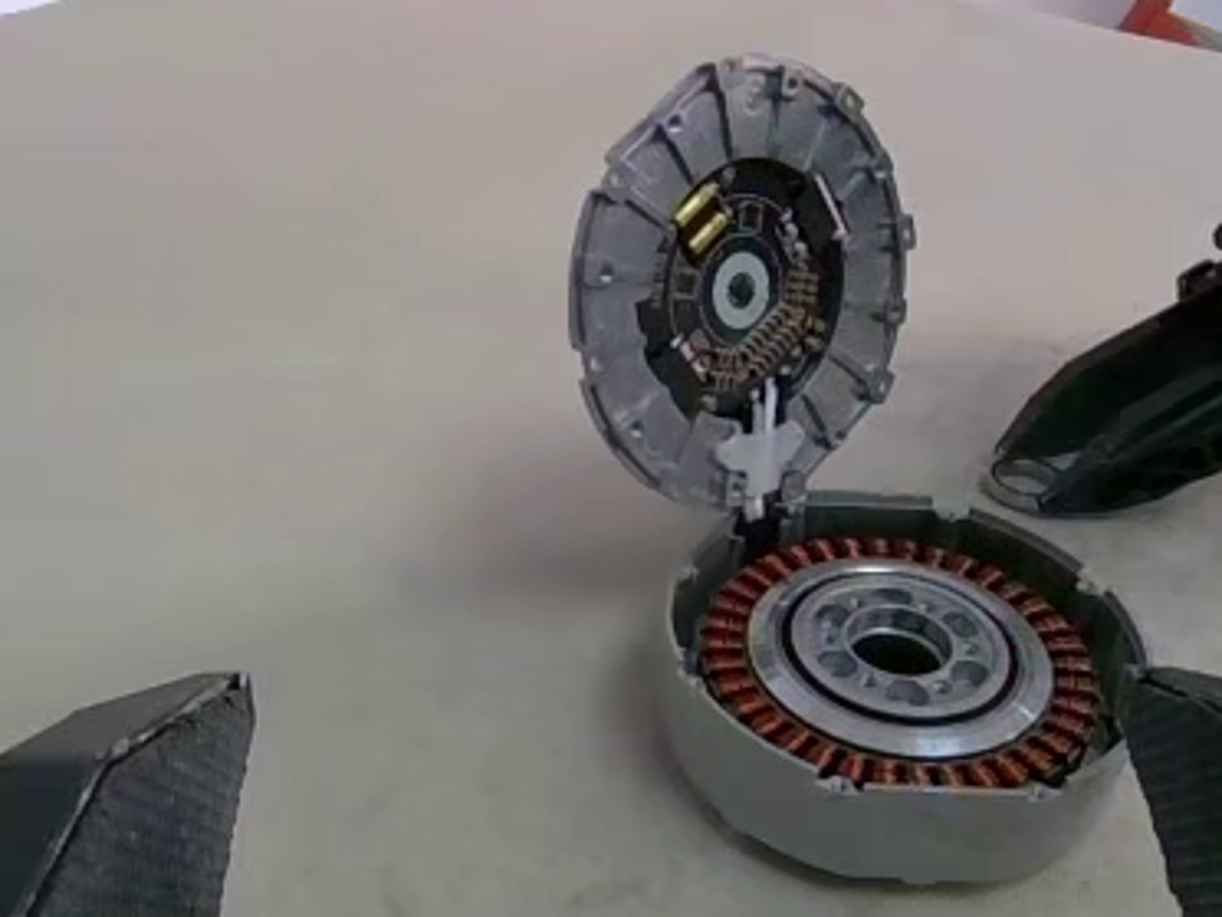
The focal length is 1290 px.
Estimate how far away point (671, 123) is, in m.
0.228
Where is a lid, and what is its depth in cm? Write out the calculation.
Position in the image: (744, 244)
Edge pixels: (699, 501), (779, 61)
Size in the image = √((779 - 699)² + (501 - 61)²) = 447 px
Physical size ≈ 8.4 cm
Depth = focal length · physical size / size in the image = 1290 · 8.4 / 447 = 24.2 cm
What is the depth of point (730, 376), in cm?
25.8
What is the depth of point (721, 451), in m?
0.255
